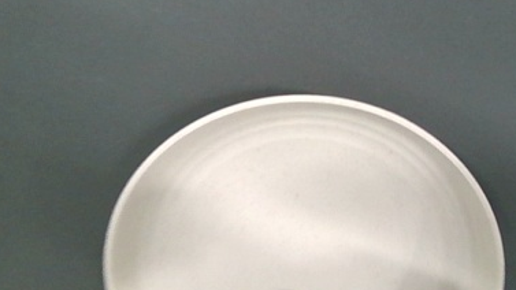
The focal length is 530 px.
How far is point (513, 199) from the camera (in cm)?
28.0
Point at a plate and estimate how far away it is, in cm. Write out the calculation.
Pixel: (323, 197)
Opposite edges: (107, 237), (500, 242)
Apparent span = √((500 - 107)² + (242 - 237)²) = 393 px
Real span ≈ 19.3 cm
Distance from the camera = focal length × real span / apparent span = 530 × 19.3 / 393 = 26.0 cm
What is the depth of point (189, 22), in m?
0.253
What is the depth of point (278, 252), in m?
0.288
